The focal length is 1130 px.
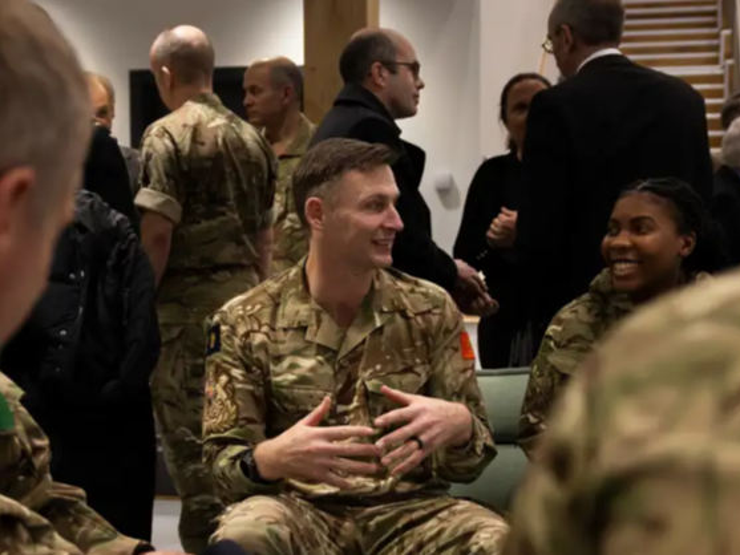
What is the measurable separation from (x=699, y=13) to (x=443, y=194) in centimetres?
456

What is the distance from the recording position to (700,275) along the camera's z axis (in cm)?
266

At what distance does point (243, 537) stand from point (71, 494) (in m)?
0.48

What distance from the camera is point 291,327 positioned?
94.6 inches

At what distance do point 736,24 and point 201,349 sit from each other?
7.16 m

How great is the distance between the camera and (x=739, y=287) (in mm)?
483

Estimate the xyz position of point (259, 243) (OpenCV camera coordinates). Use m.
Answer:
(-0.36, -0.11, 3.73)

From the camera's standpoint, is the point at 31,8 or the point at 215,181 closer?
the point at 31,8

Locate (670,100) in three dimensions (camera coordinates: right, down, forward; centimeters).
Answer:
(81, -48, 308)

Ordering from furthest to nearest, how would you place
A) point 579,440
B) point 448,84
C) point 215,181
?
1. point 448,84
2. point 215,181
3. point 579,440

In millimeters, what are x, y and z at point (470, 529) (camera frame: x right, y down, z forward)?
(192, 480, 2170)

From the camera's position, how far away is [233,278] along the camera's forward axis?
12.0 ft

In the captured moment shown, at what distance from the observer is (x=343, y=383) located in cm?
239

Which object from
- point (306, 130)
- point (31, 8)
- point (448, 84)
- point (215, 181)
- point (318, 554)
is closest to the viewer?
point (31, 8)

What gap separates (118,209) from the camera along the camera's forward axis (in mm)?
3061

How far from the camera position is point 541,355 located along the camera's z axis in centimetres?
260

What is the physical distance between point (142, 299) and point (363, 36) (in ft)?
4.78

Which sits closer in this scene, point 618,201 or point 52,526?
point 52,526

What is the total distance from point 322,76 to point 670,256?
2.08 m

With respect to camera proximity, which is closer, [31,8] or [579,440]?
[579,440]

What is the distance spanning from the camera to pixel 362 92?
11.4ft

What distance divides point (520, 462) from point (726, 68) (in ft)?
25.5

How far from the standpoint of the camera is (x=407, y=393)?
7.67ft
